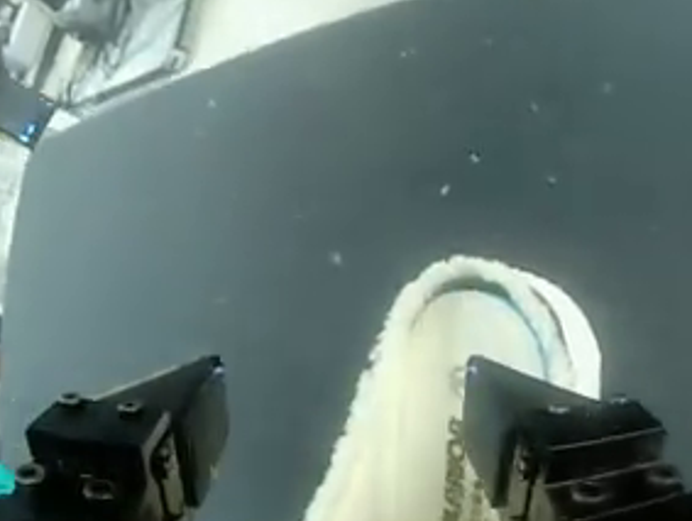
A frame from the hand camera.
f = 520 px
1. Which is the more faraway one, the spot at pixel (504, 233) or the shoe at (463, 341)? Answer in JSON.
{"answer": "spot at pixel (504, 233)"}
2. What's the z-distance of the spot at pixel (595, 128) from the camera? Use centimetres. Answer in JSON.
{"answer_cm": 18.6}
3. What's the depth to the spot at pixel (624, 439)? Use centimetres. Answer in JSON.
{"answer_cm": 7.6}
4. Please determine whether the spot at pixel (319, 292) is closer to the camera than the spot at pixel (636, 431). Answer in JSON.
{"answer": false}
5. What depth does the camera see the spot at pixel (671, 419) at? Use centimetres. Answer in JSON.
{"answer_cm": 15.6}
6. Tell me the distance between the camera and the spot at pixel (331, 424). Use centimetres. Answer in JSON.
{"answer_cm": 23.8}
7. If I drew a straight line from the shoe at (463, 341) to the spot at pixel (319, 292), how long would it be? Use centimetres. Answer in JSON.
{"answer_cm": 10.5}
